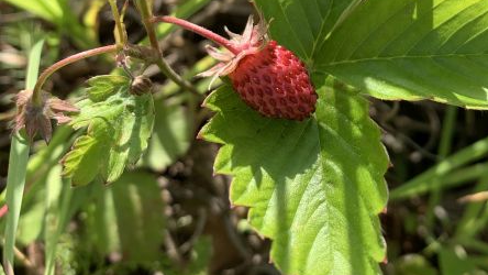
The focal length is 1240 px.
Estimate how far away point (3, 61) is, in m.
0.218
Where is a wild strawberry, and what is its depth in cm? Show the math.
Location: (265, 74)
Endpoints: (222, 40), (312, 113)
Span in pixels = sqrt((312 - 222)**2 + (113 - 40)**2) = 116 px
True span ~ 1.5 cm
Distance from the camera = focal length * true span / span in pixels = 1240 * 1.5 / 116 = 16.0 cm
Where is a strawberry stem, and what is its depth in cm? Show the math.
Location: (198, 31)
Endpoints: (153, 17), (237, 50)
Span in pixels = sqrt((237 - 153)**2 + (50 - 17)**2) = 90 px
True span ~ 1.2 cm
Distance from the camera = focal length * true span / span in pixels = 1240 * 1.2 / 90 = 16.5 cm
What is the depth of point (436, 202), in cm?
22.7
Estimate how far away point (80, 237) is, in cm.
20.5
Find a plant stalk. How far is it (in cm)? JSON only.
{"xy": [155, 37], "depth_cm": 16.6}
